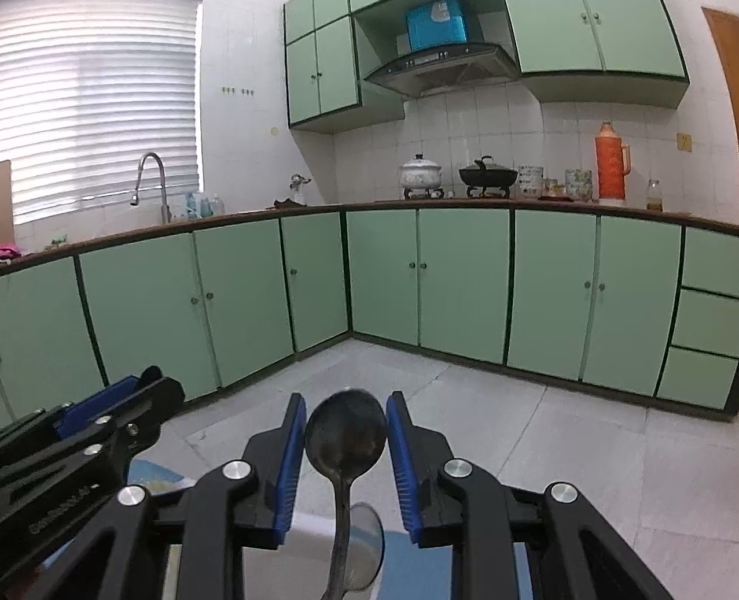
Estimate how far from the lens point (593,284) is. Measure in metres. 1.22 m
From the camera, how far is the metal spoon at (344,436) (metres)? 0.12 m
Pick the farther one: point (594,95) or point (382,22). Point (382,22)
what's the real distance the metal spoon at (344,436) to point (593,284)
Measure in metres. 1.44 m
